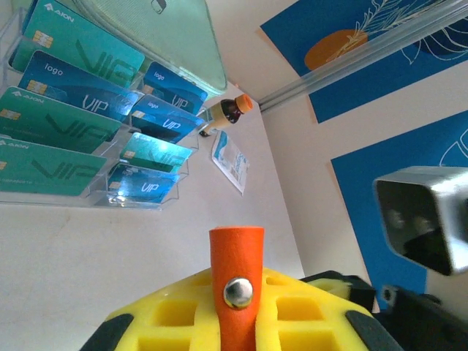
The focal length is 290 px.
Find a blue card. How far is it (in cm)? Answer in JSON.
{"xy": [49, 77], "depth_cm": 20.4}
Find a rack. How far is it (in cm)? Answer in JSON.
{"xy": [95, 197], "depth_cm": 28.5}
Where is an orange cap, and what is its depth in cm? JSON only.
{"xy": [244, 102], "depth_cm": 46.7}
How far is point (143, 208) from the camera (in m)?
0.34
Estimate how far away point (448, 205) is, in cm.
11.2
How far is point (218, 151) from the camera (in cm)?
52.8
